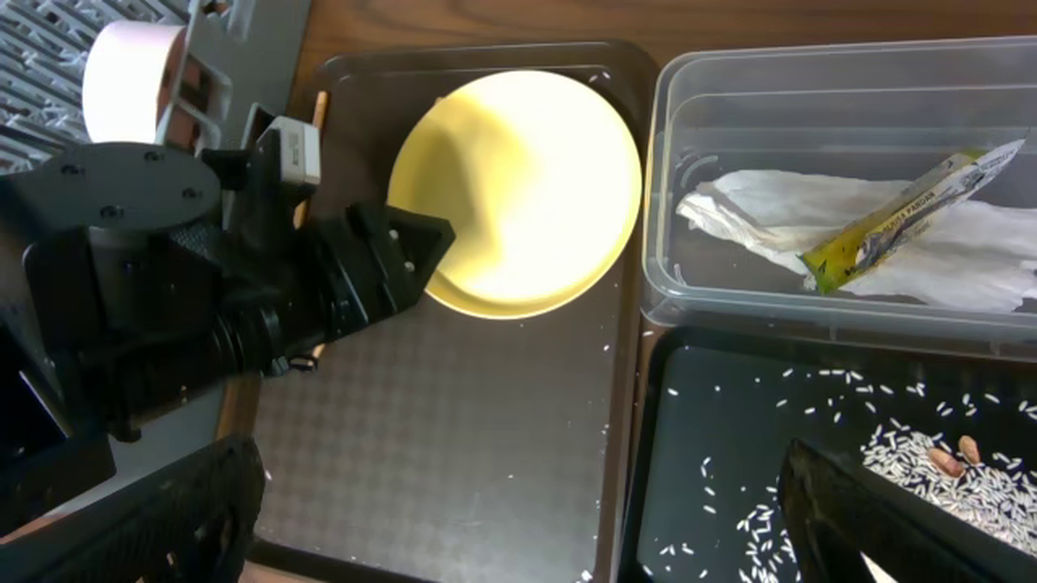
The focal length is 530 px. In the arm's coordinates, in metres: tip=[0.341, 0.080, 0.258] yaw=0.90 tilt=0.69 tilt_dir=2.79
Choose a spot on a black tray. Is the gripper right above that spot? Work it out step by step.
Black tray: at (729, 426)
Going straight down, the gripper lands at: (615, 429)
Error right in the picture ~ 0.071 m
Error up in the picture ~ 0.003 m
Picture right, in the arm's axes = (cos(yaw), sin(yaw)) = (cos(0.90), sin(0.90)) = (0.622, 0.783)
Picture up, in the arm's axes = (-sin(yaw), cos(yaw)) = (-0.783, 0.622)
Move = error right * picture right + error up * picture up = 0.071 * (0.622, 0.783) + 0.003 * (-0.783, 0.622) = (0.042, 0.057) m
Goal = tip + move = (0.341, 0.080) + (0.042, 0.057) = (0.383, 0.137) m
Length of the move = sqrt(0.042**2 + 0.057**2) = 0.071 m
Lined up (within 0.02 m)? 0.071 >= 0.02, so no
